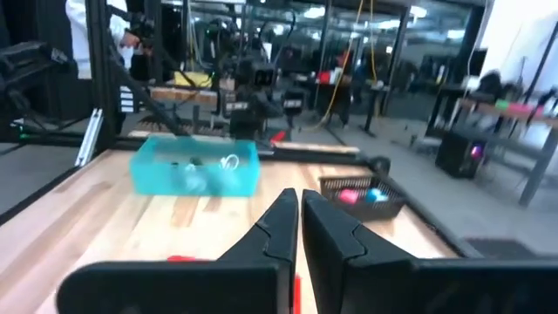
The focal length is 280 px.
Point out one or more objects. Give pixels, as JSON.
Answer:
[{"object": "small black basket", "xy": [362, 194]}]

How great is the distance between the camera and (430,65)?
4.781 metres

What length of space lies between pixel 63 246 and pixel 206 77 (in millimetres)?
1694

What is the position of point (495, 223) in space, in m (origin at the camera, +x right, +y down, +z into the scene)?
(1.817, 0.565, 2.346)

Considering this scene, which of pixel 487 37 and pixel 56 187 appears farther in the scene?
pixel 487 37

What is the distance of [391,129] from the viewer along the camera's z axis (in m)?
4.945

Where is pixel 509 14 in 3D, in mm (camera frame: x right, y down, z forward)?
(3264, -1989, 3965)

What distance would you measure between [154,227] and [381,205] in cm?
40.6

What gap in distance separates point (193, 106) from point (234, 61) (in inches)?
48.11

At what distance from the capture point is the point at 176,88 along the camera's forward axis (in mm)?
1780

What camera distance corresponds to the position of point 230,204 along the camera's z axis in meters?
0.559

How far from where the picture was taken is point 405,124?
5.145 meters

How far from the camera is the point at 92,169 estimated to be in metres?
0.623

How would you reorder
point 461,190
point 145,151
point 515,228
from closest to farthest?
point 145,151, point 515,228, point 461,190

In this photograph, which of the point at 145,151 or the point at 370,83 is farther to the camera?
the point at 370,83

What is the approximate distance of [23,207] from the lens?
46.8cm

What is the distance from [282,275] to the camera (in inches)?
1.42

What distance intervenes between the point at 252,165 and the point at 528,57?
15.321ft
